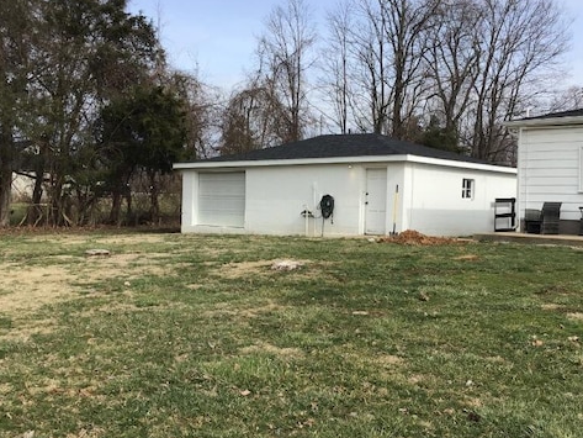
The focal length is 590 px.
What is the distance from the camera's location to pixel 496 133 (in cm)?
3196

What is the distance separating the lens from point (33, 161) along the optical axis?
19.2m

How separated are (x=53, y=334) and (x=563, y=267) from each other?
676 cm

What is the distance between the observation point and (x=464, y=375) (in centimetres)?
374

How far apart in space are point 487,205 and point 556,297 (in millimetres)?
12630

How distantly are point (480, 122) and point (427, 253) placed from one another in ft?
75.7

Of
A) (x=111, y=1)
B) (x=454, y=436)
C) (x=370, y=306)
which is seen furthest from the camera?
(x=111, y=1)

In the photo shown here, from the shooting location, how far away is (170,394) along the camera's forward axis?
348 centimetres

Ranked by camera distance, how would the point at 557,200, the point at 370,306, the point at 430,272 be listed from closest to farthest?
the point at 370,306
the point at 430,272
the point at 557,200

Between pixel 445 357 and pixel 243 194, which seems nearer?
pixel 445 357

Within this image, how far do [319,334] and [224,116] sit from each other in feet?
74.4

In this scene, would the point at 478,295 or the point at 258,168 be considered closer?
the point at 478,295

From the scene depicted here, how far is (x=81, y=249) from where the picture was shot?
11918 mm

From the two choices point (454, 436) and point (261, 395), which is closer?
point (454, 436)

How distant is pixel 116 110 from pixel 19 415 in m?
17.7

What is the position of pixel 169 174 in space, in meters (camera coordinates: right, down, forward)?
(-4.57, -1.67, 22.17)

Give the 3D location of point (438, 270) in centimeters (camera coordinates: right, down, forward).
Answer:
(203, 71, 824)

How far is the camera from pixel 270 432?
298 cm

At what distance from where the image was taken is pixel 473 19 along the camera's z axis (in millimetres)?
30620

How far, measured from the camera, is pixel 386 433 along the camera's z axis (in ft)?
9.60

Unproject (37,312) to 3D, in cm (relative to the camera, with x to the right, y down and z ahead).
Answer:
(-245, 90, 574)

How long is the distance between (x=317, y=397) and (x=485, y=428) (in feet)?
3.02

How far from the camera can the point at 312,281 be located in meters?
7.35
